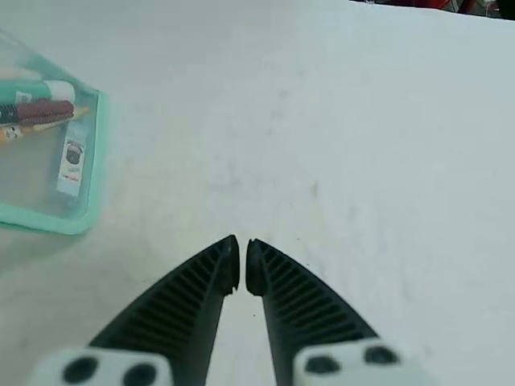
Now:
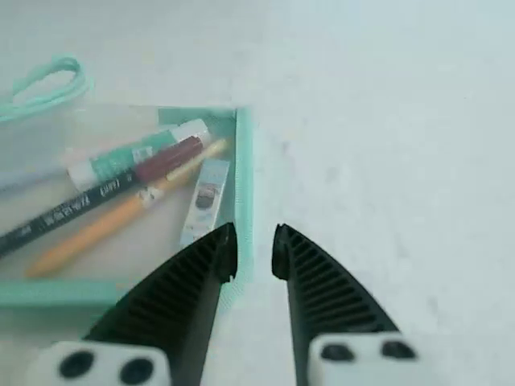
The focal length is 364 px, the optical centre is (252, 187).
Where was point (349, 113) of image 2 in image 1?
[367, 155]
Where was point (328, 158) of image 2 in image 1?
[345, 195]
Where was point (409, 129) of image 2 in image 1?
[417, 175]
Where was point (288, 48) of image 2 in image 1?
[321, 86]
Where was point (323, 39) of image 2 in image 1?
[353, 78]
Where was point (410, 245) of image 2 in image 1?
[403, 279]
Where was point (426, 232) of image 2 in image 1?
[418, 270]
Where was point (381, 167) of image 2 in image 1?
[389, 208]
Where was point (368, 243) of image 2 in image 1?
[369, 273]
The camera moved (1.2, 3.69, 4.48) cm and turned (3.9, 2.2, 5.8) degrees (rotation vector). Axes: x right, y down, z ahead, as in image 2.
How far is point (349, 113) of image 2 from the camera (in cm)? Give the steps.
Match in image 1: (367, 155)
Lens distortion: small
Without the rotation = (367, 155) rotated by (-3.9, -2.2, -5.8) degrees = (349, 169)
Parallax in y = 169 - 113 = 56 px
Pixels from centre = 169 - 187 = -18 px
Depth = (focal length × move down - pixels from centre × move ahead) / parallax = (364 × 3.69 - (-18) × 4.48) / 56 = (1343.16 - (-80.64)) / 56 = 1423.8 / 56 = 25.4 cm
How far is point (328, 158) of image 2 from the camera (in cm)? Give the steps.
Match in image 1: (345, 195)
Lens distortion: small
Without the rotation = (345, 195) rotated by (-3.9, -2.2, -5.8) degrees = (332, 211)
Parallax in y = 211 - 158 = 53 px
Pixels from centre = 211 - 187 = 24 px
Depth = (focal length × move down - pixels from centre × move ahead) / parallax = (364 × 3.69 - 24 × 4.48) / 53 = (1343.16 - 107.52) / 53 = 1235.64 / 53 = 23.3 cm
